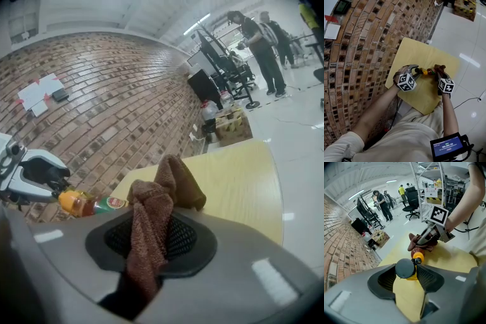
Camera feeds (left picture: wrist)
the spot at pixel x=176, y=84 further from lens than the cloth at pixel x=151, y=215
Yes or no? yes
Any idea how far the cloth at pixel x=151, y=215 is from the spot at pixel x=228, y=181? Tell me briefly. I'd say 0.13m.
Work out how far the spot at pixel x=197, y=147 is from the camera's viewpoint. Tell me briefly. I'd estimate 1.27m.
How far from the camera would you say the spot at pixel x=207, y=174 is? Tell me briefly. It's 0.17m away.
